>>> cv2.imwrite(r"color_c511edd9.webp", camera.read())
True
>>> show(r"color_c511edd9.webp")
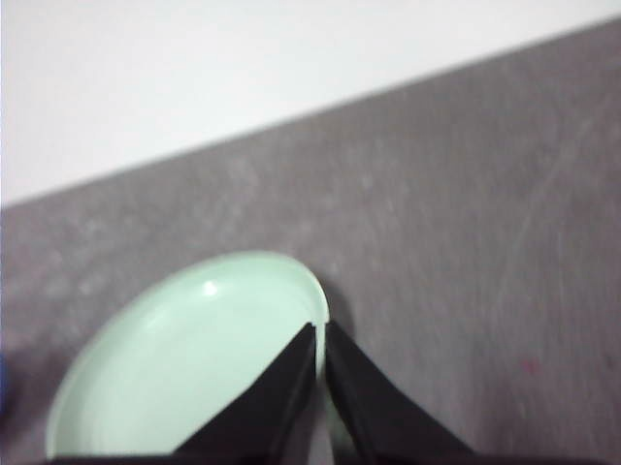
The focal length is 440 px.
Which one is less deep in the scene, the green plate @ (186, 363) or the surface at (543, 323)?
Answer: The surface at (543, 323).
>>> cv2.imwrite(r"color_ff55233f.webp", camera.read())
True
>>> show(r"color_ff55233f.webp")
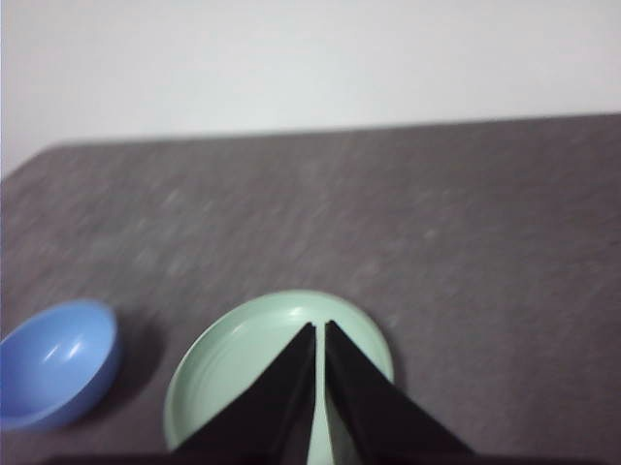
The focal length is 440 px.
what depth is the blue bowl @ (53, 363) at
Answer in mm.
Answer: About 463 millimetres.
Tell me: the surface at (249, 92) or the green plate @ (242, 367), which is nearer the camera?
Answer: The green plate @ (242, 367).
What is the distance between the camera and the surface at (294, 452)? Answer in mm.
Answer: About 86 millimetres.
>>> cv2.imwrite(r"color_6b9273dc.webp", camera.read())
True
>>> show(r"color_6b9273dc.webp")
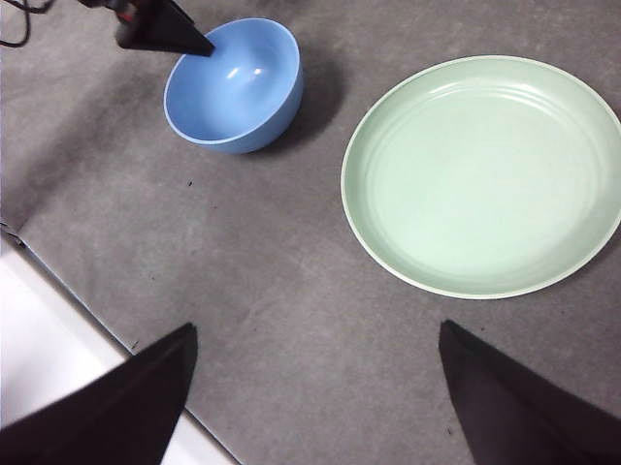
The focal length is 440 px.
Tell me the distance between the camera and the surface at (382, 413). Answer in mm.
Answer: About 304 millimetres.
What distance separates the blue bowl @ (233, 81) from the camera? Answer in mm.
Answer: About 448 millimetres.
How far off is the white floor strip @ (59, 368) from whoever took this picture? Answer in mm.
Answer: About 395 millimetres.
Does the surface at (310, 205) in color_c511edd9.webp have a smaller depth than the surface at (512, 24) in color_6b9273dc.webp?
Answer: Nope.
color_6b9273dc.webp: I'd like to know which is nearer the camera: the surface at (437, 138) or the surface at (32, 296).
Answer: The surface at (437, 138).
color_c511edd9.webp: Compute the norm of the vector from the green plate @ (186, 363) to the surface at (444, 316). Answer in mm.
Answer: About 191 millimetres.
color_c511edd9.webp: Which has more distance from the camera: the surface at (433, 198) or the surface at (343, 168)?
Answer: The surface at (343, 168).
